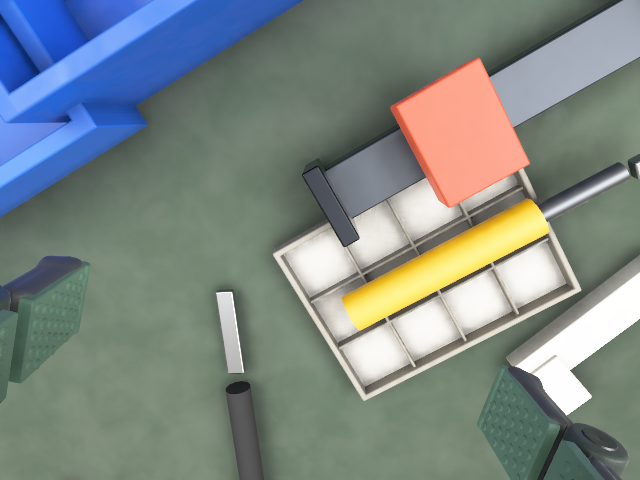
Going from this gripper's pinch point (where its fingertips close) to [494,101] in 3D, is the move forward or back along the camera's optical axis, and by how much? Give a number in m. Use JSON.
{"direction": "forward", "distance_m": 0.206}

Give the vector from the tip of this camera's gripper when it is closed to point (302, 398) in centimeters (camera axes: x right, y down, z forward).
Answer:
(-1.0, 13.3, 36.8)

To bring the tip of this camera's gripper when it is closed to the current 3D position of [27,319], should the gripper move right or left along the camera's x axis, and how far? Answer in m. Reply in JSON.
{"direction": "left", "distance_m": 0.065}

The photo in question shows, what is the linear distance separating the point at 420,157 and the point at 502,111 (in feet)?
0.223

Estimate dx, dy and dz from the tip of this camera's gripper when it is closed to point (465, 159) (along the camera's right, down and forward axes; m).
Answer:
(0.119, -0.097, 0.216)

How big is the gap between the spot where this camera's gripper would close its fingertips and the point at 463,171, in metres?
0.263

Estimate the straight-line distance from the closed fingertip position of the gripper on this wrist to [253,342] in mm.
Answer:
365

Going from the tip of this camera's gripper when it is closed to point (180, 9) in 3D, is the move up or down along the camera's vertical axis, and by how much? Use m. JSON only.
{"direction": "up", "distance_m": 0.173}

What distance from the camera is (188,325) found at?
517mm

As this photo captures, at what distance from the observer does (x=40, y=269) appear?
0.471ft

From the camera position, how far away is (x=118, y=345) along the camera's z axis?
20.58 inches

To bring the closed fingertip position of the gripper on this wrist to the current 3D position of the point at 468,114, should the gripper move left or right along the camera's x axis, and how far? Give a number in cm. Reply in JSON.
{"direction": "right", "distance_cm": 11.9}

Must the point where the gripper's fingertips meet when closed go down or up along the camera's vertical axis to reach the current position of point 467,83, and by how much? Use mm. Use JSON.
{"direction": "up", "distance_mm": 151}

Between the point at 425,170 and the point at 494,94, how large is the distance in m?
0.075

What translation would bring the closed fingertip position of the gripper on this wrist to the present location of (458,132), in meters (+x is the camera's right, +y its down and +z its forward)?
(0.113, -0.117, 0.211)

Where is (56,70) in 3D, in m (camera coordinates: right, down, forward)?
(-0.160, -0.103, 0.307)

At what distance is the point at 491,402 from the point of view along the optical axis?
171mm

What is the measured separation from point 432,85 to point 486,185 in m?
0.087

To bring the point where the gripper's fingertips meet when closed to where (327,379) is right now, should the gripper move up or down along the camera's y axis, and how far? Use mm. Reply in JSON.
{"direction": "down", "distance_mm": 111}

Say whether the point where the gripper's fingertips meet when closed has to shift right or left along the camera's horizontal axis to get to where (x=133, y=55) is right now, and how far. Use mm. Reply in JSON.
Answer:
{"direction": "left", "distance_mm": 113}
